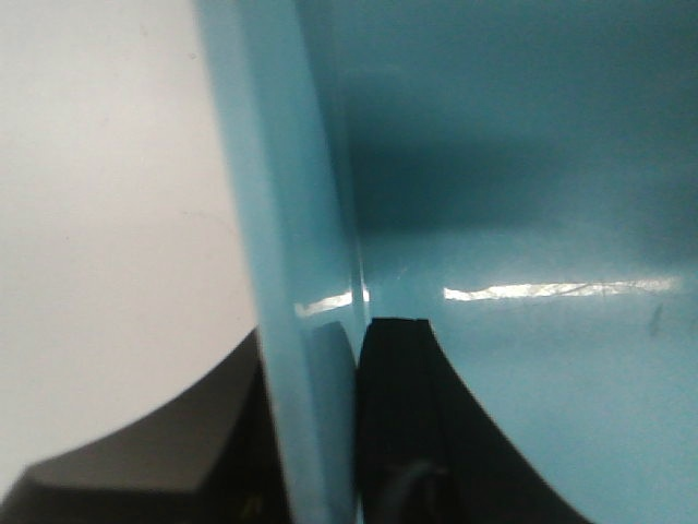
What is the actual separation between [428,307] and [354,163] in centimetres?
5.0

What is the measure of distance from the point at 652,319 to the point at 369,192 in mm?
93

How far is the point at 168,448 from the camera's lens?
62mm

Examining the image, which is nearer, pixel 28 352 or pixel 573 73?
pixel 573 73

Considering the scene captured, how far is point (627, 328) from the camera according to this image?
163mm

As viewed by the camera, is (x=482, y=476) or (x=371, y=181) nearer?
(x=482, y=476)

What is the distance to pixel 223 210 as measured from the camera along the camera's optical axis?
0.186m

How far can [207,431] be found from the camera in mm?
66

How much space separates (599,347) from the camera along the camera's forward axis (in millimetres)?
165

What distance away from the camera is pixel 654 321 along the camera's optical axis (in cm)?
16.2

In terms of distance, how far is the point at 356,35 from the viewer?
0.150 metres

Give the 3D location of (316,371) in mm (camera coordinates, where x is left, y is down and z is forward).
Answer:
(3, 19, 75)

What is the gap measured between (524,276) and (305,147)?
0.076m

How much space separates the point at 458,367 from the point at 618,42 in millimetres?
105

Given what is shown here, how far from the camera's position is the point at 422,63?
5.96 inches

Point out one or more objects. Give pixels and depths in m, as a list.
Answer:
- wall (295,219): 0.131 m

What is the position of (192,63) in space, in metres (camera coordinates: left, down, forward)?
(0.046, -0.056, 0.173)

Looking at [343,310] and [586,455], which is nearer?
[343,310]
